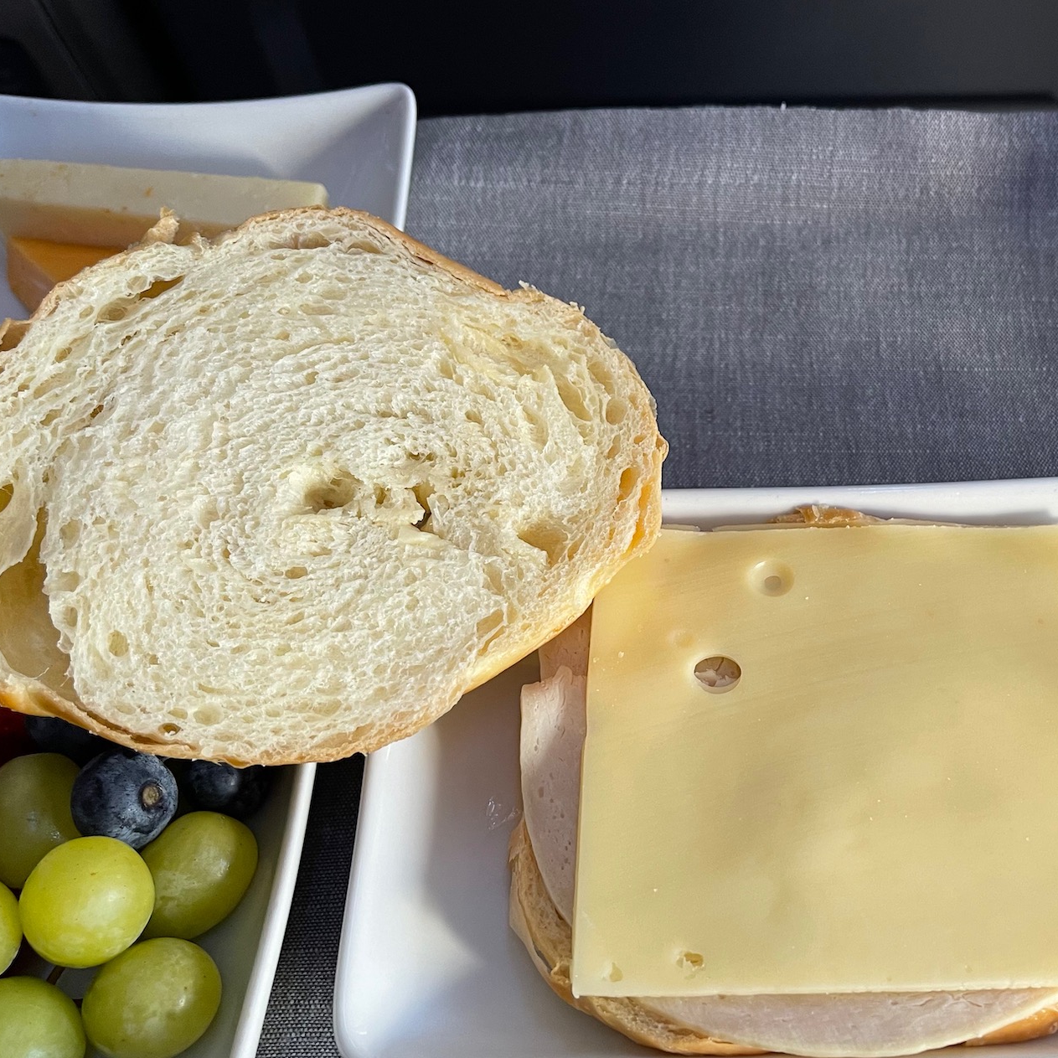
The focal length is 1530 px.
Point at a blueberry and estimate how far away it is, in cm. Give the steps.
Location: (123, 797)
Edges: (68, 797), (177, 797)
Span in the image = 177 - 68 = 109 px
Physical span: about 1.7 cm
Distance = focal length * physical span / span in the image = 1530 * 1.7 / 109 = 23.9 cm
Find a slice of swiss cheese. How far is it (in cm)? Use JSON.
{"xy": [864, 768], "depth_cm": 25.0}
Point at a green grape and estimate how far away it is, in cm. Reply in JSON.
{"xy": [11, 1046], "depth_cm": 23.2}
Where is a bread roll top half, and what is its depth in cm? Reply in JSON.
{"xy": [282, 490], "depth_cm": 26.1}
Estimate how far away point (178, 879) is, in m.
0.248
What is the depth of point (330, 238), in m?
0.281
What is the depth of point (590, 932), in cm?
24.2
